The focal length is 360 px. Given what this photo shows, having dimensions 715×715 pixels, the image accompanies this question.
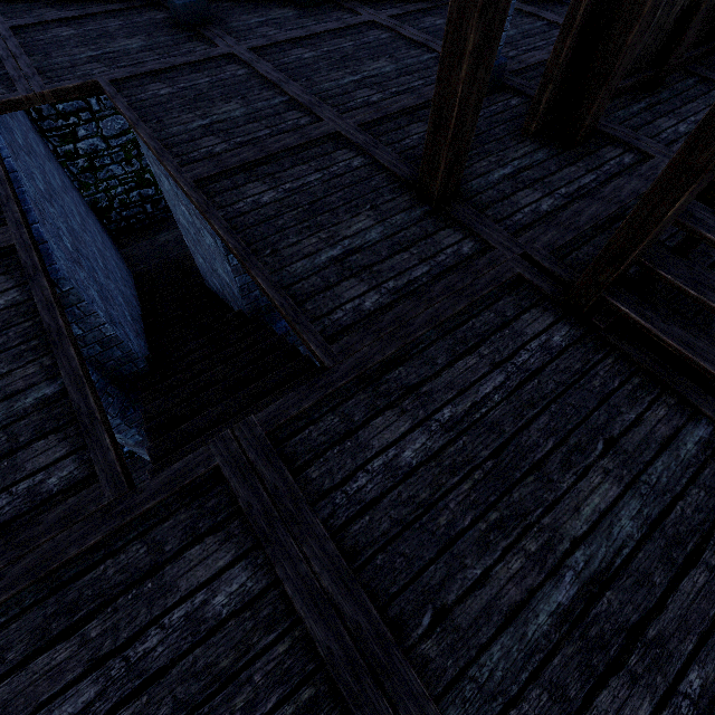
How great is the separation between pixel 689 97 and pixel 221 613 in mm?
8595

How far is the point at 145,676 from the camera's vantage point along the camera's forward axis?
5.88ft

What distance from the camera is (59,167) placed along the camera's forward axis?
1021 cm

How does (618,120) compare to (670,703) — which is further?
(618,120)

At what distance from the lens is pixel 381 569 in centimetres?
206

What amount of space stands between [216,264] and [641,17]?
5.56 m

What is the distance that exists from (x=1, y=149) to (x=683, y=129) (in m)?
8.93

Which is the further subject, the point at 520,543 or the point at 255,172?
the point at 255,172

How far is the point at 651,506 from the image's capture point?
2277mm

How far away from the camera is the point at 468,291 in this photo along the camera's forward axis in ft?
10.4

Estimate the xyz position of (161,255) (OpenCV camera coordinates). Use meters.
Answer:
(-7.25, -3.78, 13.21)

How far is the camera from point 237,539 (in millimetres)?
2123

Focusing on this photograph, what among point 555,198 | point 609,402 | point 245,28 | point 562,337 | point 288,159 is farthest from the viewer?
point 245,28

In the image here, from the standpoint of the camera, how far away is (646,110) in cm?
519

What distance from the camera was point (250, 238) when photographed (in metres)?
3.52

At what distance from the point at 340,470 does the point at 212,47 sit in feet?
24.1

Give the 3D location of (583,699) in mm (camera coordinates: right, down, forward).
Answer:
(1129, 1709, 1784)

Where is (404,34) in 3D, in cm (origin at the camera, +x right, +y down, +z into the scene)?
(85, -582, 644)

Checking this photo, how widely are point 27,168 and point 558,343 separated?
23.2 ft

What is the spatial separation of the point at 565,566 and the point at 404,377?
152 centimetres

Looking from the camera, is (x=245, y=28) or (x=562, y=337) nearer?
(x=562, y=337)

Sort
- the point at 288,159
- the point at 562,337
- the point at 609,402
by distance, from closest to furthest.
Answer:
the point at 609,402
the point at 562,337
the point at 288,159

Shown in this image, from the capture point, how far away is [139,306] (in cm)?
840
